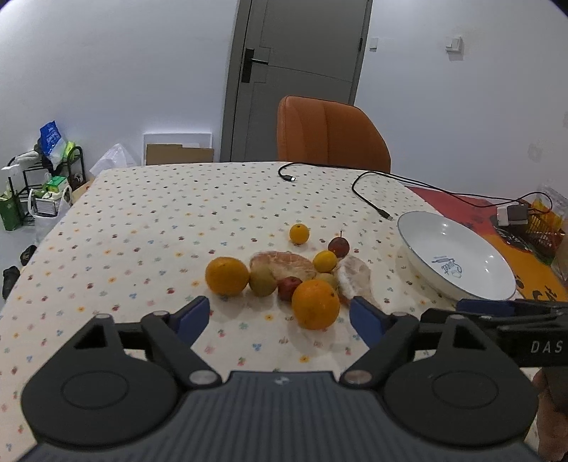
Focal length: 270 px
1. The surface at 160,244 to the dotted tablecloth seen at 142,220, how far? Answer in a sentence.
Between the surface at 160,244 and the dotted tablecloth seen at 142,220, the distance is 6.7 cm.
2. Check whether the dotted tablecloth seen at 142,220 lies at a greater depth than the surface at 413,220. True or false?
false
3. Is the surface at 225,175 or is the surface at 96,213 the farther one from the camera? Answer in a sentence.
Of the surface at 225,175 and the surface at 96,213, the one sitting further away is the surface at 225,175.
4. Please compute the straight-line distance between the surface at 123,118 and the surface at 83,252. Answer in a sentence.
The vector from the surface at 123,118 to the surface at 83,252 has a length of 155.9 cm.
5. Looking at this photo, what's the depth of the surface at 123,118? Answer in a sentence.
The z-distance from the camera to the surface at 123,118 is 134.8 cm.
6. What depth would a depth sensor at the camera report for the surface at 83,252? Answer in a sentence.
In this image, the depth of the surface at 83,252 is roughly 24.9 cm.
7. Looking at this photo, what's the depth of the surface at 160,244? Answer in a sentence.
From where the picture was taken, the surface at 160,244 is about 28.8 cm away.
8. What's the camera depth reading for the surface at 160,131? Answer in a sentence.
The surface at 160,131 appears at a camera distance of 147.8 cm.
